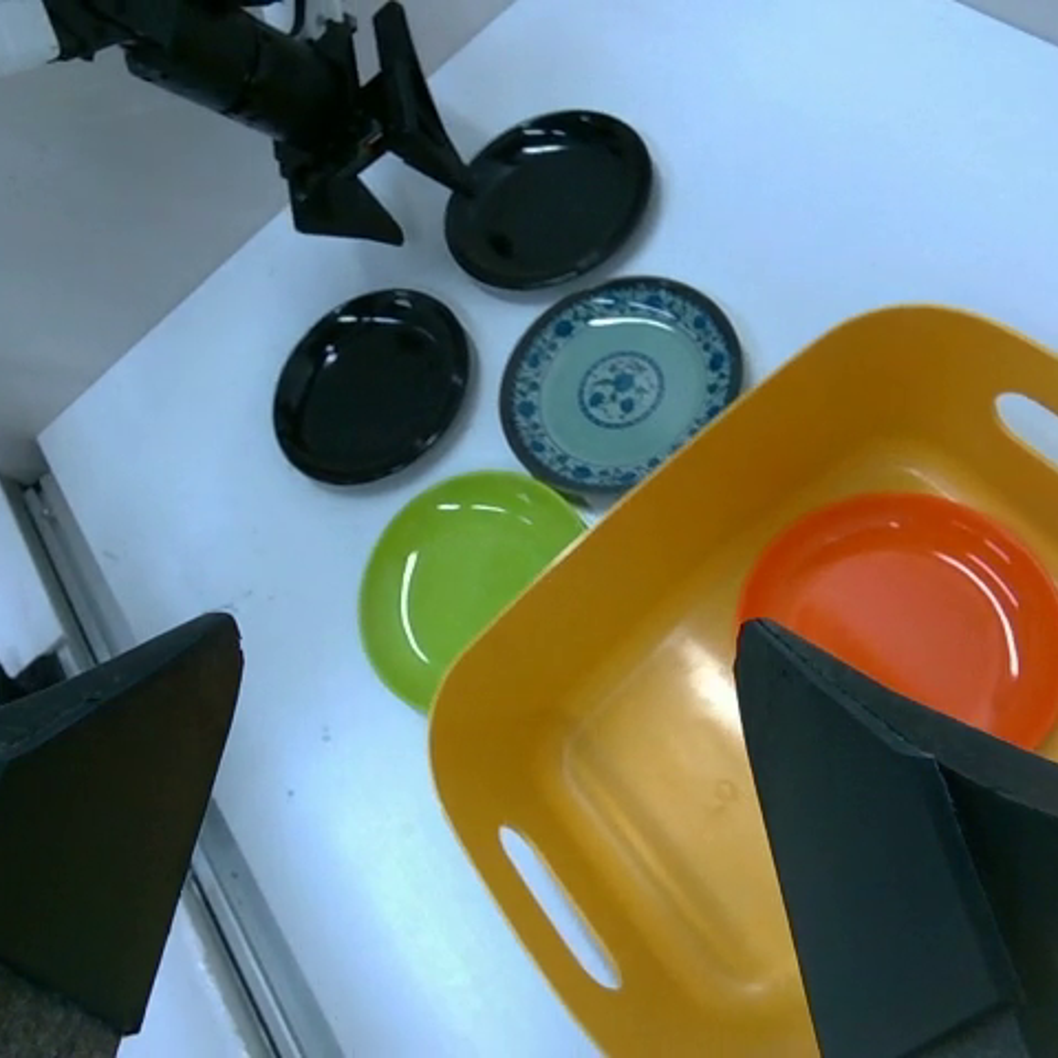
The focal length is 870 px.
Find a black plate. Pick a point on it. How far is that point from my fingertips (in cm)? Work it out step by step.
Where the fingertips would meet: at (483, 634), depth ≈ 14.9 cm
Black plate: at (558, 199), depth ≈ 60.4 cm
Forward = object depth - fingertip depth = 60.4 - 14.9 = 45.5 cm
Right of the fingertips ≈ 3.5 cm
Down from the fingertips ≈ -24.5 cm
Straight-line distance = √(forward² + right² + down²) = √(45.5² + 3.5² + (-24.5)²) = 51.8 cm
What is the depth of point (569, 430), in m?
0.538
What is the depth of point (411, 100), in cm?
52.3
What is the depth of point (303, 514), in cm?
58.9
